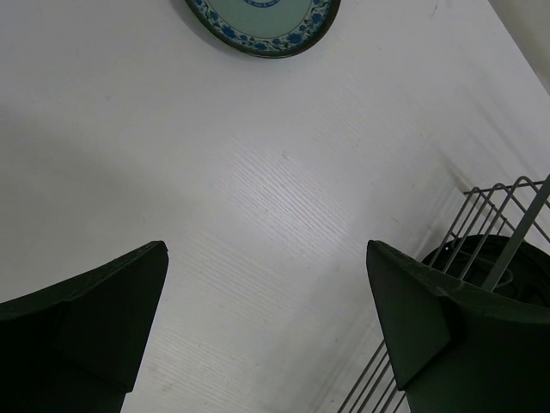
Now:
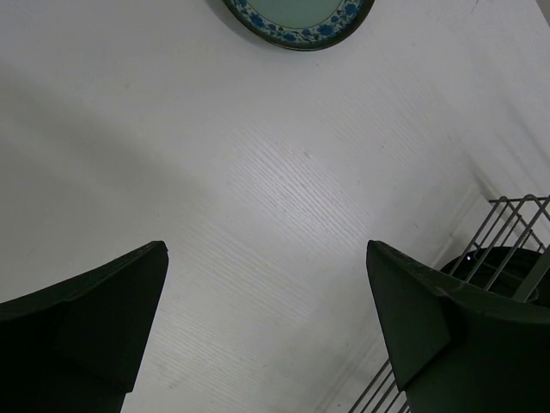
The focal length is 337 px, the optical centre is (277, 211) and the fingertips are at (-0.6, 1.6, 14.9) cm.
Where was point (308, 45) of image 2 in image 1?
[279, 52]
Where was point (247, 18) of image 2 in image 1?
[219, 30]
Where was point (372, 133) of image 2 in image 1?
[346, 133]
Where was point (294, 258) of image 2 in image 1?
[278, 257]
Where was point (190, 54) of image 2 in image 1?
[166, 65]
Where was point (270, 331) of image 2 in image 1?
[259, 329]
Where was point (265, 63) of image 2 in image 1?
[239, 71]
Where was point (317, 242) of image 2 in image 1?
[300, 240]
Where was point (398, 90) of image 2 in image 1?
[368, 91]
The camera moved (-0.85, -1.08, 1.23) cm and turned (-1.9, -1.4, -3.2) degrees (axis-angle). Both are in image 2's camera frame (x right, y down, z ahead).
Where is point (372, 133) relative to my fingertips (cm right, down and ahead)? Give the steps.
Same point in image 1: (346, 133)
Lens distortion: small
Corrected for the turn = (346, 133) rotated by (1.9, 1.4, 3.2) degrees = (360, 125)
Parallax in x = 360 - 372 = -12 px
Pixels from centre = 360 - 277 = 83 px
Depth = (focal length * move right - pixels from centre * move ahead) / parallax = (337 * (-0.85) - 83 * 1.23) / (-12) = (-286.45 - 102.09) / (-12) = -388.54 / (-12) = 32.4 cm
Right of the camera = (x - centre x) * depth / focal length = (372 - 277) * 32.4 / 337 = 9.1 cm
Down from the camera = (y - centre y) * depth / focal length = (133 - 211) * 32.4 / 337 = -7.5 cm
Offset = (right, down, depth) - fingertips = (9.1, -7.5, 32.4) - (-0.6, 1.6, 14.9) = (9.7, -9.1, 17.5) cm
Between the fingers? no
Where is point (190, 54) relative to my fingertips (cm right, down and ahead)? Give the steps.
Same point in image 1: (166, 65)
Lens distortion: small
Corrected for the turn = (166, 65) rotated by (1.9, 1.4, 3.2) degrees = (182, 47)
Parallax in x = 182 - 190 = -8 px, too small to triangulate
Depth ~ 25.5 cm
Right of the camera = (x - centre x) * depth / focal length = (190 - 277) * 25.5 / 337 = -6.6 cm
Down from the camera = (y - centre y) * depth / focal length = (54 - 211) * 25.5 / 337 = -11.9 cm
Offset = (right, down, depth) - fingertips = (-6.6, -11.9, 25.5) - (-0.6, 1.6, 14.9) = (-6.0, -13.5, 10.6) cm
Between the fingers? no
